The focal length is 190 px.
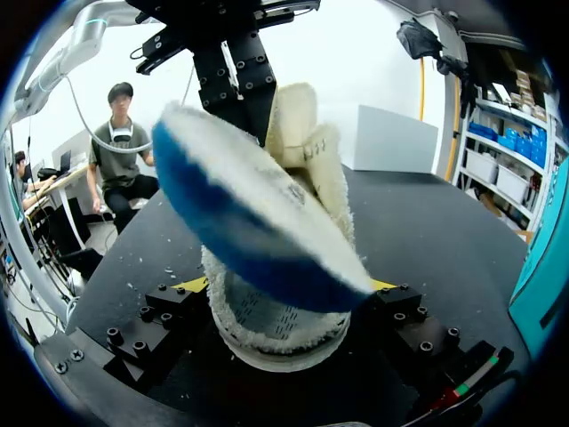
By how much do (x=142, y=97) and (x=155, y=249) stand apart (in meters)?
1.737

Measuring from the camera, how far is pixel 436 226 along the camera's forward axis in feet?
0.615

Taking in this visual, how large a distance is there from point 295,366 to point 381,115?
423 mm

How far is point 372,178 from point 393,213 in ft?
0.457

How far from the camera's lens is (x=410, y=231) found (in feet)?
0.589

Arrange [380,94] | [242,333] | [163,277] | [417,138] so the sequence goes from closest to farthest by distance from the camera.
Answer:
[242,333], [163,277], [417,138], [380,94]

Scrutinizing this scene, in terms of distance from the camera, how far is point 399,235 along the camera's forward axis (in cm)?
17.5

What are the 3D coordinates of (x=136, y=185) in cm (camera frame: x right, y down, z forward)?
(-104.9, -17.8, 101.0)

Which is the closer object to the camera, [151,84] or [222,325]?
[222,325]

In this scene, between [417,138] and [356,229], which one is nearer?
[356,229]

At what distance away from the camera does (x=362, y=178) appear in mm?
332

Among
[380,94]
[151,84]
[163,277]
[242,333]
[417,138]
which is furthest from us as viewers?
[380,94]

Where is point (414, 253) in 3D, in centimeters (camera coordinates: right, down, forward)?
(12.5, 4.2, 14.8)

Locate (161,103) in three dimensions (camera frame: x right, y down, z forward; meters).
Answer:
(-1.031, -0.890, 1.121)

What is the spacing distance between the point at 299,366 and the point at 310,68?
5.552 feet

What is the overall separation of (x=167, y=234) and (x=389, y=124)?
0.443 m

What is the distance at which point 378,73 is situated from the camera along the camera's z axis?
124.0 centimetres

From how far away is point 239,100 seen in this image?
9.3 cm

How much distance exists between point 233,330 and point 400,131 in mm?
462

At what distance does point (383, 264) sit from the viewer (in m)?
0.139

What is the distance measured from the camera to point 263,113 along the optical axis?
95 mm

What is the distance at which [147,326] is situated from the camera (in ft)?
0.162

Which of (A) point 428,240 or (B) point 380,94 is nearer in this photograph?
(A) point 428,240
